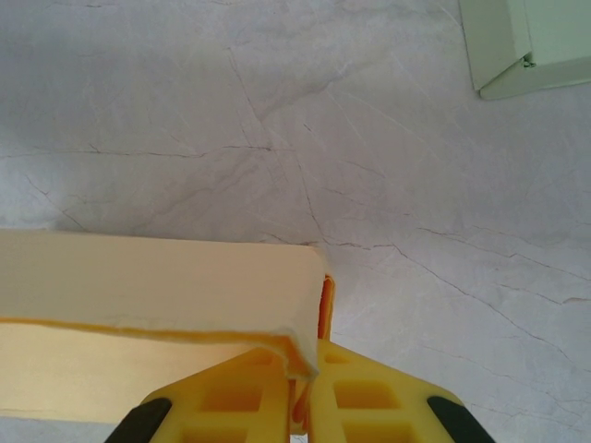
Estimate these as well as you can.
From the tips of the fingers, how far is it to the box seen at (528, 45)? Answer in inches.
5.8 inches
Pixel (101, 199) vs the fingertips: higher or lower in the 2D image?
higher
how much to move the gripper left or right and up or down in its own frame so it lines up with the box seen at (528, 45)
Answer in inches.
right by 3.6 inches, up by 2.9 inches
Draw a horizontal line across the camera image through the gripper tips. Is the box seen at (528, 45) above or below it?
above
